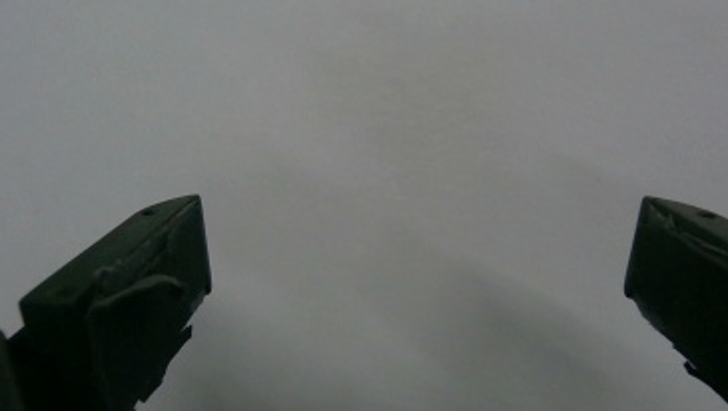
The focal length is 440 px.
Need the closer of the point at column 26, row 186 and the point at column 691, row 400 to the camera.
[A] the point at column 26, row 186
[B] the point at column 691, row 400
B
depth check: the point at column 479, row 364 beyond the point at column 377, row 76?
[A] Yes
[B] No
B
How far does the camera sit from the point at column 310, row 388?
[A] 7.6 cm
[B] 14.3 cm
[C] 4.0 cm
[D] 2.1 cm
B
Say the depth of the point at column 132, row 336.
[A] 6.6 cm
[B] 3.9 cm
A
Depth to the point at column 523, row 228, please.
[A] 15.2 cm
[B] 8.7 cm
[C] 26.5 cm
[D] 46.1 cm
A
